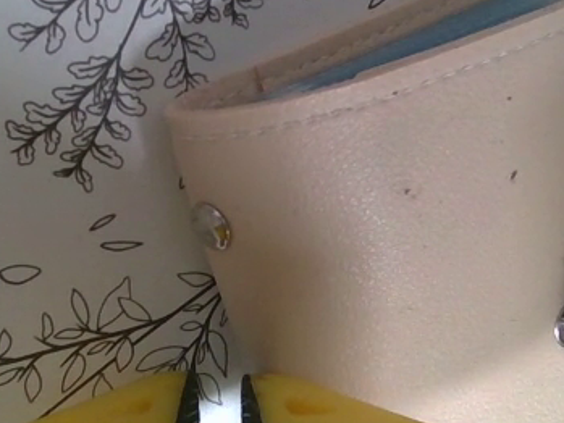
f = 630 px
What distance is there between the metal snap stud at pixel (210, 226) and the pinkish-tan wallet at pixel (432, 202)?
A: 1.1 inches
B: 1.6 inches
Answer: A
From this vantage point, how far off is the metal snap stud at pixel (210, 226)?
A: 3.3 inches
B: 1.5 inches
Answer: A
What depth does the camera see the spot at (522, 359) at?
A: 7.4 inches
B: 4.0 inches
Answer: B
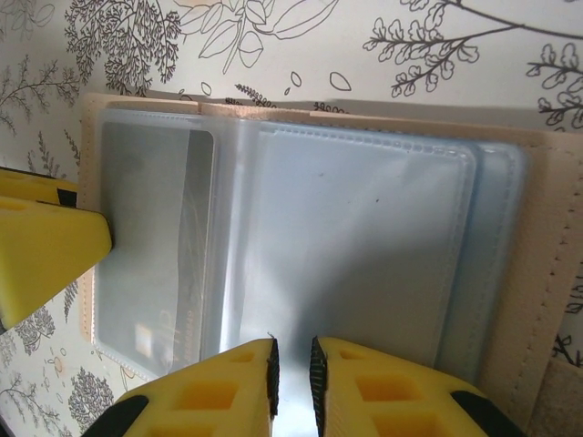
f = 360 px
What distance is there between the spot at (330, 54) and the spot at (290, 248)?
A: 3.1 inches
B: 2.0 inches
C: 5.0 inches
Answer: B
From this vantage point, how far off is the spot at (562, 331)?
A: 1.4 inches
B: 2.6 inches
Answer: B
What depth does the camera see the pale card at pixel (150, 282) at?
A: 5.0 inches
B: 7.4 inches
Answer: A
